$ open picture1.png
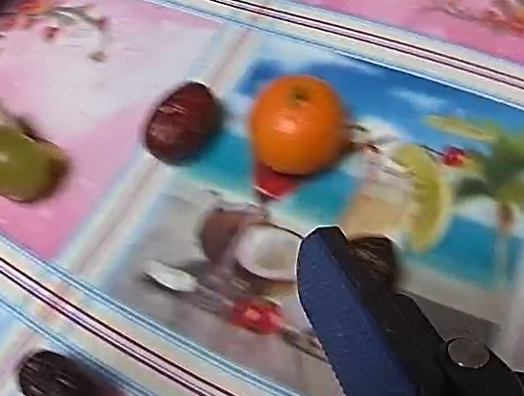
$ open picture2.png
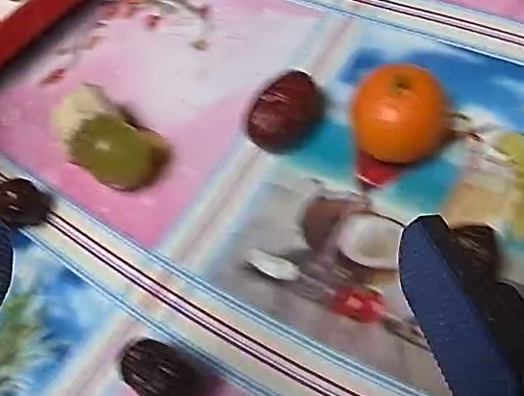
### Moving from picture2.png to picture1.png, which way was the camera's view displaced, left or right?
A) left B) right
B

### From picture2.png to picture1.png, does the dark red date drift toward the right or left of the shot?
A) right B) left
B

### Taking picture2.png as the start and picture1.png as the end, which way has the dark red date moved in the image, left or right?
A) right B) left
B

